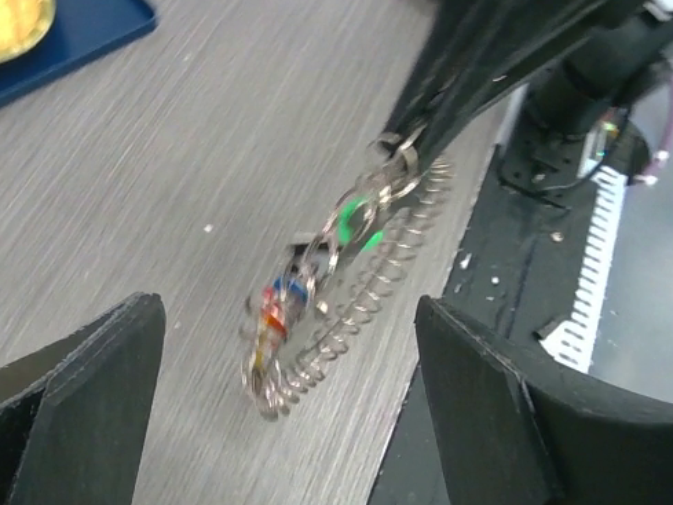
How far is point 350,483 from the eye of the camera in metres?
0.372

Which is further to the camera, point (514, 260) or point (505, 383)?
point (514, 260)

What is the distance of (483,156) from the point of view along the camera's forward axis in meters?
0.504

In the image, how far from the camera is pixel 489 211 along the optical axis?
1.576 ft

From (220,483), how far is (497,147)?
371mm

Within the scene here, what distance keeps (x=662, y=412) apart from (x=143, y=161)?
1.388 ft

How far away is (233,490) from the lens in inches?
13.97

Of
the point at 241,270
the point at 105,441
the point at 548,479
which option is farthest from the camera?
the point at 241,270

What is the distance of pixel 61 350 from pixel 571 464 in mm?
85

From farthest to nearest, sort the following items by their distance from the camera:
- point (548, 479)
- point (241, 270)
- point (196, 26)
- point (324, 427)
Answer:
point (196, 26), point (241, 270), point (324, 427), point (548, 479)

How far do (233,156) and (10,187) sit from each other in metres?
0.176

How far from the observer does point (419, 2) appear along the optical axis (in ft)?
1.859

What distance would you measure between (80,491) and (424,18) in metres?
0.565

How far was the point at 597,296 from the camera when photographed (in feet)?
1.537

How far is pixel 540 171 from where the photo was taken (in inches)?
19.66

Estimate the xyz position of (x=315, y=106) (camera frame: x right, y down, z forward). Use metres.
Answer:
(-0.019, -0.133, 0.488)

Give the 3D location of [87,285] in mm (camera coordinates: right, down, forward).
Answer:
(-183, 24, 385)

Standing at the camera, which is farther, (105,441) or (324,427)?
(324,427)

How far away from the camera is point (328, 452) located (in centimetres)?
37.7

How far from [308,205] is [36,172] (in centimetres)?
21.9

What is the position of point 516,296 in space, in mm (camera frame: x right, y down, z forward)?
(147, 36, 453)

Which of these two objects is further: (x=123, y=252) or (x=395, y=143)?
(x=123, y=252)

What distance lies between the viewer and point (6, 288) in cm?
37.2
